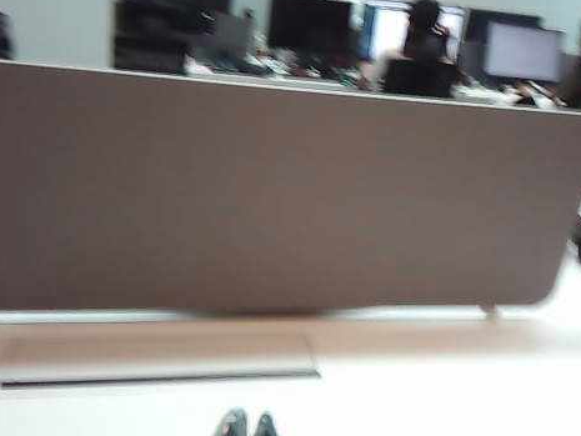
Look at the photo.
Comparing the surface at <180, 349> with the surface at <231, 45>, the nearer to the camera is the surface at <180, 349>.
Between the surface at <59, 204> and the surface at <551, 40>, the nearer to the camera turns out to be the surface at <59, 204>.
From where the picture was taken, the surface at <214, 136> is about 27.6 inches away.
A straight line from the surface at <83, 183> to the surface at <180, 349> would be 9.7 inches long.
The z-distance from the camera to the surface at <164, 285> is 30.6 inches.
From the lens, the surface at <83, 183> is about 27.5 inches away.
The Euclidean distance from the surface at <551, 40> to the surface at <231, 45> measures 87.0 inches.
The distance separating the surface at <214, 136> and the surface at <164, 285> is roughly 8.7 inches.
